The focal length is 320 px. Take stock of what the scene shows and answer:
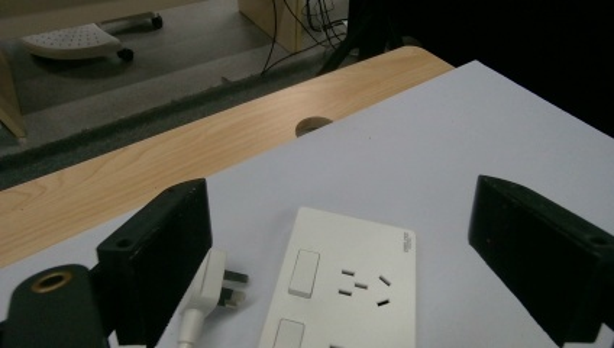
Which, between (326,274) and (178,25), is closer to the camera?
(326,274)

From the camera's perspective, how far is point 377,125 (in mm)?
325

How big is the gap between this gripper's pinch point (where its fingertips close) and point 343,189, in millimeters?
158

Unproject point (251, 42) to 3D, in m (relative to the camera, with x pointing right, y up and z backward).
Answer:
(-0.294, 0.686, -1.639)

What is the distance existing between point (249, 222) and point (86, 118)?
1.303m

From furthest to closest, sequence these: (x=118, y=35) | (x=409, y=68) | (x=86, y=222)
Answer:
(x=118, y=35), (x=409, y=68), (x=86, y=222)

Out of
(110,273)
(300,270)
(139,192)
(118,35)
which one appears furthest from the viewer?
(118,35)

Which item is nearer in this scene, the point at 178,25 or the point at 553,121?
the point at 553,121

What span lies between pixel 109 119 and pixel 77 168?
3.619 feet

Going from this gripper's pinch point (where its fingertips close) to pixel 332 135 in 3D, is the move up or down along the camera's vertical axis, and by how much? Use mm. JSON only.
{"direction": "up", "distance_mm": 45}

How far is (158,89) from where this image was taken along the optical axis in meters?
1.355

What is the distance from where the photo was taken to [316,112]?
36.5 cm

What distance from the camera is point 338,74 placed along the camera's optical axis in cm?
41.6

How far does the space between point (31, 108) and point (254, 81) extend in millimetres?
891

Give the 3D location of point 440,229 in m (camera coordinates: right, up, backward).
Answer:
(0.106, -0.044, -0.249)

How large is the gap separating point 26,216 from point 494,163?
0.416 metres

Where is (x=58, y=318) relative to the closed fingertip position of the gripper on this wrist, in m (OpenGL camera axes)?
(-0.048, -0.015, 0.065)

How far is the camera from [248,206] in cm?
25.2

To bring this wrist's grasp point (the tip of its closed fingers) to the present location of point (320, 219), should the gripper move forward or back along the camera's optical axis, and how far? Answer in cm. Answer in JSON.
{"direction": "forward", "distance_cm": 10.6}

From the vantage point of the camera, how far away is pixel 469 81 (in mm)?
386

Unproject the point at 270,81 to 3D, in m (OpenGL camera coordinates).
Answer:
(-0.170, 0.419, -1.427)

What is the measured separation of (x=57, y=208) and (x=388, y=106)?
329 millimetres

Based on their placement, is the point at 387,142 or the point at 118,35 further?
the point at 118,35

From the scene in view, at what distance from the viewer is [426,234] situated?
246 mm

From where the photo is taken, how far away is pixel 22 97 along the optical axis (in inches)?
50.24

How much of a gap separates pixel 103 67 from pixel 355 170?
1.590 m

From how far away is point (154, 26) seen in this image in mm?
1686
